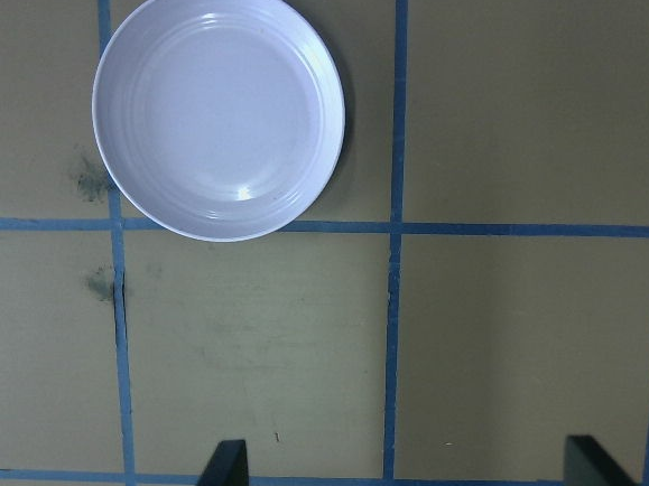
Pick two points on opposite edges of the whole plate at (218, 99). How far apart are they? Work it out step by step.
True size ≈ 19.6 cm
Opposite edges: (93, 117), (343, 117)
Size in pixels = 343 − 93 = 250 px
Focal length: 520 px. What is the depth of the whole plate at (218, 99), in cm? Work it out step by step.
Distance = focal length × true size / size in pixels = 520 × 19.6 / 250 = 40.8 cm
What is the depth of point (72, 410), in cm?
47.1
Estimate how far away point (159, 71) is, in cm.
41.8
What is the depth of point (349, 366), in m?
0.461
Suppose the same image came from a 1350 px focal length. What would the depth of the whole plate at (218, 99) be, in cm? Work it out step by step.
Distance = focal length × true size / size in pixels = 1350 × 19.6 / 250 = 105.8 cm
